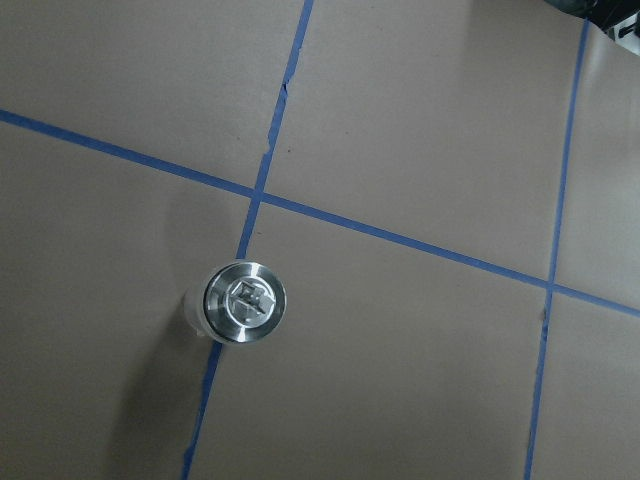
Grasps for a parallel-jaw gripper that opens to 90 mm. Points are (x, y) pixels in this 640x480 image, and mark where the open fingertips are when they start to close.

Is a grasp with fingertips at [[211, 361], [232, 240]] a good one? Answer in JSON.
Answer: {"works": true}

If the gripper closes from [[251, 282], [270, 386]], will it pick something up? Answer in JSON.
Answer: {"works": false, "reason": "finger_hits_object"}

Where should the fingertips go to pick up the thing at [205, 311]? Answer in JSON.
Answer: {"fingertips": [[234, 356], [243, 248]]}

